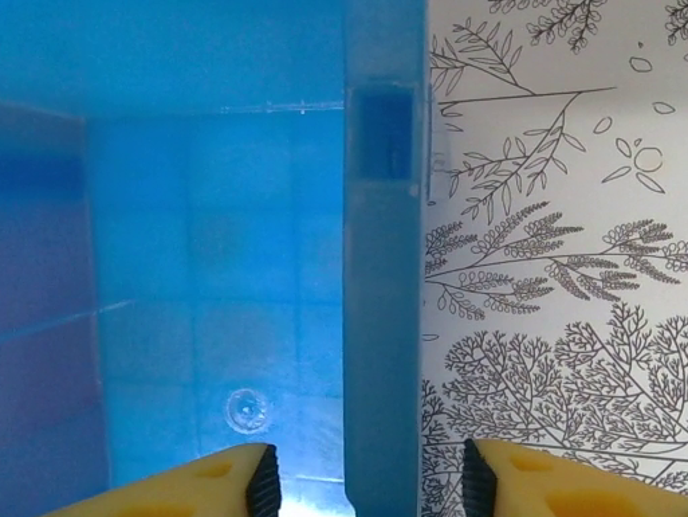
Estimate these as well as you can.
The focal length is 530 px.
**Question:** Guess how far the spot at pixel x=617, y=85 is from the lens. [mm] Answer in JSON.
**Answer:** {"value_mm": 160}

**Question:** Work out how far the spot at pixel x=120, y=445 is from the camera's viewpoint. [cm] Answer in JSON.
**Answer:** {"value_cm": 21.6}

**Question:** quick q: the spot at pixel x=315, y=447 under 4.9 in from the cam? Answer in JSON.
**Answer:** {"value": false}

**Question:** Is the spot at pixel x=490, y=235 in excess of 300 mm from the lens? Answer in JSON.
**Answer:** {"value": false}

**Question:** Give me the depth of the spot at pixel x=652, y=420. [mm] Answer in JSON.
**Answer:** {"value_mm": 169}

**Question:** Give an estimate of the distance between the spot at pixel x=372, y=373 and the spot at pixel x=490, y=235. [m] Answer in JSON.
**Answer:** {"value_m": 0.107}

